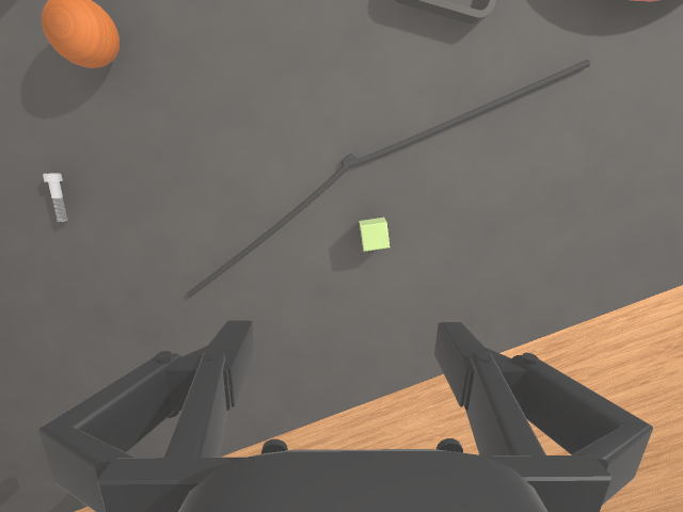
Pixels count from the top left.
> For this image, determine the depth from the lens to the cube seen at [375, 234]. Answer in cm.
36.5 centimeters
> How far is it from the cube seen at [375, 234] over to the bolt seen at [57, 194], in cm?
34.9 centimeters
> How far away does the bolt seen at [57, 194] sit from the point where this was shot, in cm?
37.4 centimeters
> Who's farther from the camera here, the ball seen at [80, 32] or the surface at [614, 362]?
the surface at [614, 362]
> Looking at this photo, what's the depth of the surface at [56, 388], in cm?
46.4 centimeters
